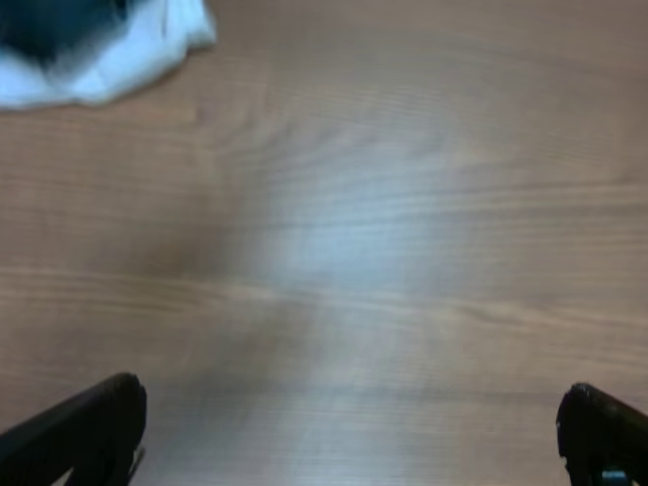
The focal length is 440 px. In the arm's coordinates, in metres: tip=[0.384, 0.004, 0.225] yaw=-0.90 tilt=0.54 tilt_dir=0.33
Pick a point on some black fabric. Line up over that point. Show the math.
Black fabric: pixel (39, 27)
Spot straight below the gripper: (290, 306)
Error right in the image ≈ -0.139 m
Error up in the image ≈ 0.155 m
Image right, in the arm's axes = (cos(yaw), sin(yaw)) = (cos(-0.90), sin(-0.90)) = (0.622, -0.783)
Image up, in the arm's axes = (-sin(yaw), cos(yaw)) = (0.783, 0.622)
Move = error right × image right + error up × image up = -0.139 × (0.622, -0.783) + 0.155 × (0.783, 0.622) = (0.035, 0.205) m
New position = tip + move = (0.384, 0.004) + (0.035, 0.205) = (0.419, 0.209) m
Distance to move = √(0.035² + 0.205²) = 0.208 m
Lined up before moving (within 0.02 m)? 0.208 ≥ 0.02, so no
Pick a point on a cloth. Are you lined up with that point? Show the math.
Cloth: pixel (0, 83)
Spot straight below the gripper: (290, 306)
Error right in the image ≈ -0.182 m
Error up in the image ≈ 0.141 m
Image right, in the arm's axes = (cos(yaw), sin(yaw)) = (cos(-0.90), sin(-0.90)) = (0.622, -0.783)
Image up, in the arm's axes = (-sin(yaw), cos(yaw)) = (0.783, 0.622)
Move = error right × image right + error up × image up = -0.182 × (0.622, -0.783) + 0.141 × (0.783, 0.622) = (-0.003, 0.230) m
New position = tip + move = (0.384, 0.004) + (-0.003, 0.230) = (0.381, 0.234) m
Distance to move = √((-0.003)² + 0.230²) = 0.230 m
Lined up (within 0.02 m)? 0.230 ≥ 0.02, so no
